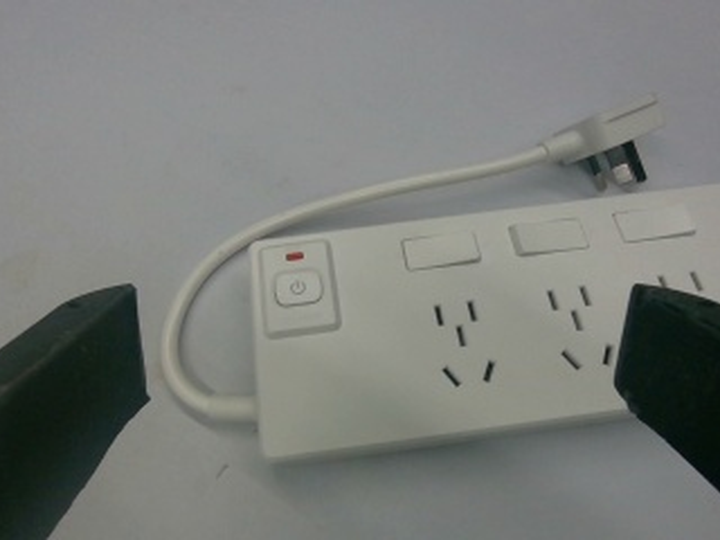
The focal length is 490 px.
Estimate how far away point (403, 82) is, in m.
0.27
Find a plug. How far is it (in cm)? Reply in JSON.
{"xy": [592, 142], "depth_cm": 21.1}
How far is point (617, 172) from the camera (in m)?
0.22
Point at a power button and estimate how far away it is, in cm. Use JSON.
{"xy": [298, 286], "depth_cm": 18.8}
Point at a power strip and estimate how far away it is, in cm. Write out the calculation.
Position in the image: (437, 322)
Edges: (515, 211), (542, 423)
Apparent size = √((542 − 515)² + (423 − 211)²) = 214 px
Actual size ≈ 8.3 cm
Depth = focal length × actual size ÷ apparent size = 490 × 8.3 ÷ 214 = 19.0 cm
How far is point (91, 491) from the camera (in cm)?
18.5
